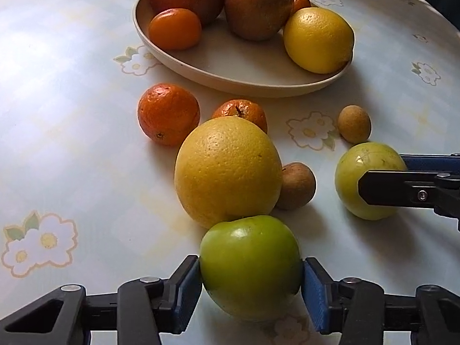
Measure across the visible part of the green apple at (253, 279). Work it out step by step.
Actual span ≈ 4.3 cm
Endpoints: (242, 218), (262, 322)
Span in pixels = √((262 − 242)² + (322 − 218)²) = 106 px
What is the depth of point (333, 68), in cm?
27.5
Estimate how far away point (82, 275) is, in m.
0.16
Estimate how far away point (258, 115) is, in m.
0.22
